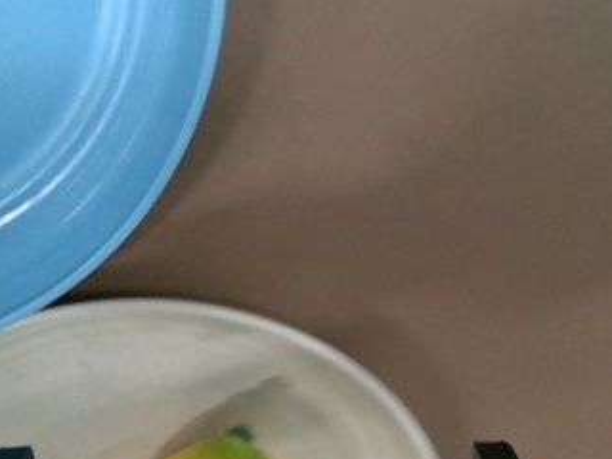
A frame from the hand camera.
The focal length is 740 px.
Depth to the surface at column 209, row 20, please. Roughly is fine.
=> roughly 17 cm
which one closer to camera, the surface at column 576, row 377 or the surface at column 27, row 293?
=> the surface at column 27, row 293
How far off is the surface at column 6, row 456 from whoever took this picture? Roughly is fine.
=> roughly 14 cm
